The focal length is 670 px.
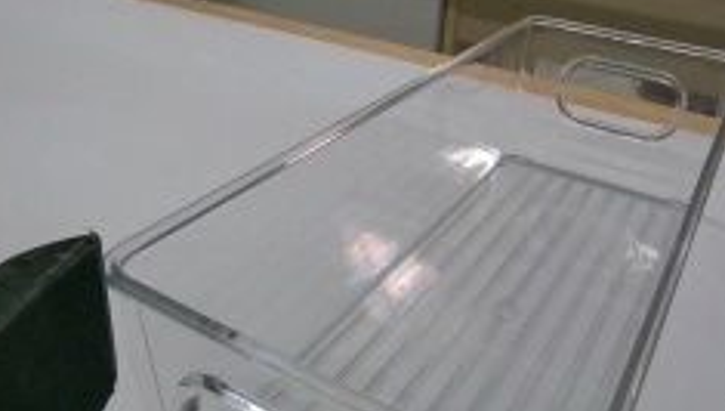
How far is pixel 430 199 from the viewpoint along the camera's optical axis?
276 mm

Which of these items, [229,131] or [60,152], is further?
[229,131]

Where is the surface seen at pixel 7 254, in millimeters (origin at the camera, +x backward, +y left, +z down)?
(-253, 134, 19)

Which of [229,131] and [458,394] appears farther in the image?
[229,131]

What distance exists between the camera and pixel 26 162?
0.32 metres

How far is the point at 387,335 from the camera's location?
8.76 inches

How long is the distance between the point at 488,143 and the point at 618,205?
0.07 meters

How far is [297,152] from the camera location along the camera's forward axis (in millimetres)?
182

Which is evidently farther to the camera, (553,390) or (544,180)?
(544,180)

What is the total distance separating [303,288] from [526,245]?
111 mm

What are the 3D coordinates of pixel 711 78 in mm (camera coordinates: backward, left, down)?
(-283, -148, -54)

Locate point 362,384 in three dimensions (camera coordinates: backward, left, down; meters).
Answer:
(-0.202, 0.000, 0.054)

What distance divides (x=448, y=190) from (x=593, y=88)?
0.09 meters

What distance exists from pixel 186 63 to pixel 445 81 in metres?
0.25

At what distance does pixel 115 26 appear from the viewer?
51.5cm

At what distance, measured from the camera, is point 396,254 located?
0.26m

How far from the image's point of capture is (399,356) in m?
0.21

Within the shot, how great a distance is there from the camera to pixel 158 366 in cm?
13.3

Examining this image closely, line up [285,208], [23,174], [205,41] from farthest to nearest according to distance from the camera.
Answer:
[205,41], [23,174], [285,208]

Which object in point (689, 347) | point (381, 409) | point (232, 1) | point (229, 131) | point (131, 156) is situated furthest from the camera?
point (232, 1)

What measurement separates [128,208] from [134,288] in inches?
6.60

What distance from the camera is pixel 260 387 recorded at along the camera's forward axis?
0.12 m

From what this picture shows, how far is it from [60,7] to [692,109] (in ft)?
1.59
